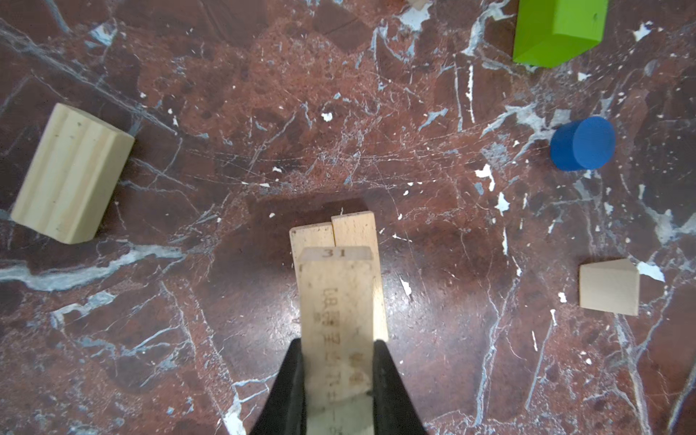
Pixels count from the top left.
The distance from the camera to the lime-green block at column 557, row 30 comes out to 128 mm.
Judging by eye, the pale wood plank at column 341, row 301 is 80 mm from the camera.
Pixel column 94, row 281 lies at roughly 142 mm from the camera.
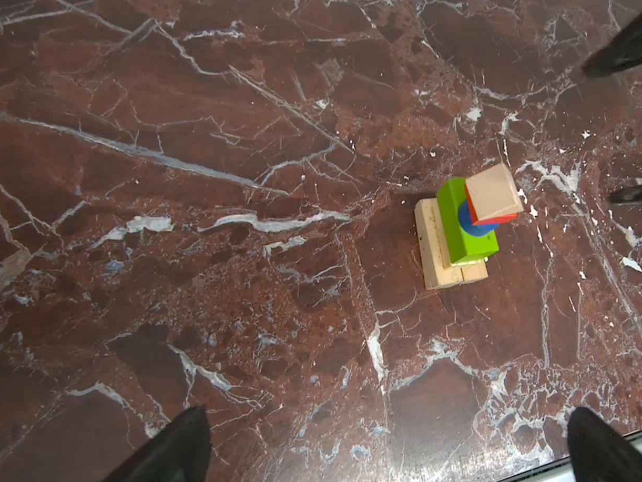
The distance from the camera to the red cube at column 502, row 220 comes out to 234 mm.
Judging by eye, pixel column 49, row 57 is 349 mm from the camera.
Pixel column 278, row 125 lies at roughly 352 mm from the camera.
